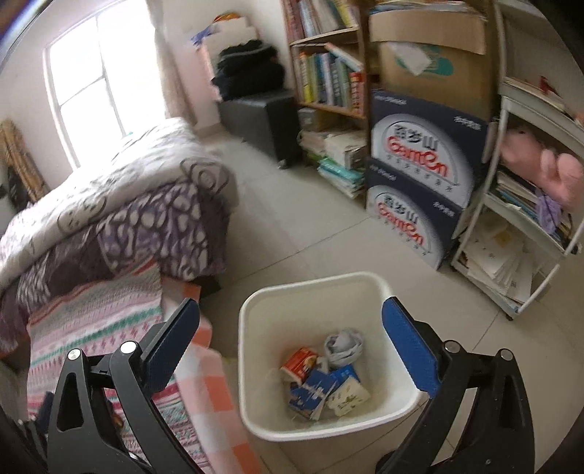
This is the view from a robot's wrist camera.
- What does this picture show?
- A cluttered bedroom seen from above a robot gripper, with a white bin holding a few small items on the floor, a bed on the left and shelves of books and boxes at the back.
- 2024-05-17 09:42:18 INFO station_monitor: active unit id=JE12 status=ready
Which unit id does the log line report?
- The log line reports unit id JE12.
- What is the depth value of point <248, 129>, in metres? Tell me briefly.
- Approximately 1.336 meters.
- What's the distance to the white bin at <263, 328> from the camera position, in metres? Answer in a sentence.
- I'd estimate 0.343 meters.
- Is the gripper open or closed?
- It is open.
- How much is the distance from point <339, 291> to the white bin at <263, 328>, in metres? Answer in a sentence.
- My estimate is 0.137 meters.
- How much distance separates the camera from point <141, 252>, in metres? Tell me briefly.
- Somewhere near 0.430 meters.
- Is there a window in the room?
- Yes, there is.
